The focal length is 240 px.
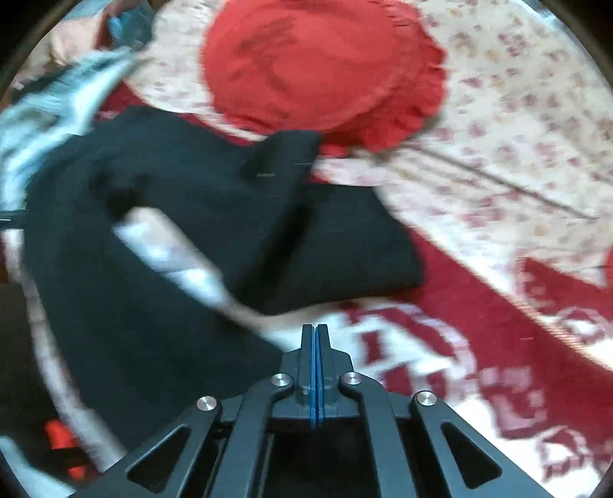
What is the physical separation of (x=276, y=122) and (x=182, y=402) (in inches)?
13.66

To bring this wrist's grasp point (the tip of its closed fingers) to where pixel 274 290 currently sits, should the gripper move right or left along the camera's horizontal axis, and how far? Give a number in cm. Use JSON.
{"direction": "left", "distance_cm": 1.9}

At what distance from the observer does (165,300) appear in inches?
4.61

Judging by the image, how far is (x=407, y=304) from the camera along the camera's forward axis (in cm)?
15.9

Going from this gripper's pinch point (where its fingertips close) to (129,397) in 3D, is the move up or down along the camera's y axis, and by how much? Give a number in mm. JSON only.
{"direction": "down", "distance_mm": 26}

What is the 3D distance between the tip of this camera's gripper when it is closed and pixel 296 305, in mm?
20

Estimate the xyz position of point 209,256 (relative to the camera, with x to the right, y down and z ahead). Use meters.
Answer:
(-0.066, -0.010, 0.148)

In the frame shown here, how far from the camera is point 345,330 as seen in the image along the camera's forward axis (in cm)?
14.0

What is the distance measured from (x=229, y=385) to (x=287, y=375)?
4.4 cm

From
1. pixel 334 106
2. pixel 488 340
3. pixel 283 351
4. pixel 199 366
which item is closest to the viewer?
pixel 199 366

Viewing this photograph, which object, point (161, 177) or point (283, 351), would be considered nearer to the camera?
point (283, 351)

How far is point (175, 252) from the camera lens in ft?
0.485

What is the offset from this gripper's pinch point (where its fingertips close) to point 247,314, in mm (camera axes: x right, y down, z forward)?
(-37, -11, 4)

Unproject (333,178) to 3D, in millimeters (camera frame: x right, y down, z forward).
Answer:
(31, -111, 266)

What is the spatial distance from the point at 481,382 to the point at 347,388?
14.0 cm

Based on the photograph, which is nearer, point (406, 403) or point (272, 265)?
point (406, 403)

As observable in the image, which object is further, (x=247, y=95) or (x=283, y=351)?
(x=247, y=95)

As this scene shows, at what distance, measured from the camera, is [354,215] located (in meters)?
0.168

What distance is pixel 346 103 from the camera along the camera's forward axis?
0.242 metres

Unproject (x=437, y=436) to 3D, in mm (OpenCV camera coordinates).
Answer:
(36, 46, 47)

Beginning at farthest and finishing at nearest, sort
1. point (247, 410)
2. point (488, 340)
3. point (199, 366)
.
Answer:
point (488, 340) > point (199, 366) > point (247, 410)

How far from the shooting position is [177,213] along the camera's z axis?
15.3 cm

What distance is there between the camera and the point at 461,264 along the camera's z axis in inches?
7.72

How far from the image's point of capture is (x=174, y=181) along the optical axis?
158 millimetres

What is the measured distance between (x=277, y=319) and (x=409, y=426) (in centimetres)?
9.4

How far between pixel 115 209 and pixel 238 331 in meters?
0.153

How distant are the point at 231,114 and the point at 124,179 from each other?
0.824ft
